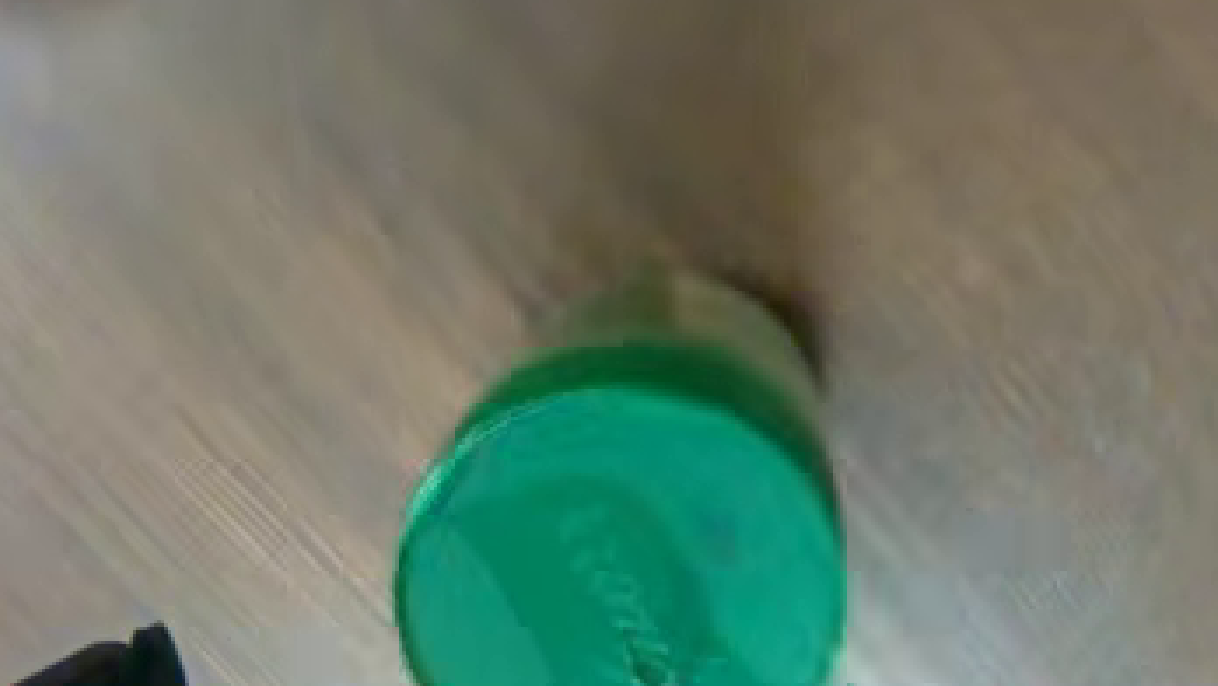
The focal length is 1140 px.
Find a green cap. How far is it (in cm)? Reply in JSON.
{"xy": [624, 593], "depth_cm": 15.6}
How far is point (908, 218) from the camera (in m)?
0.234
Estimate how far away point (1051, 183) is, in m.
0.232
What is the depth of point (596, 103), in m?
0.230
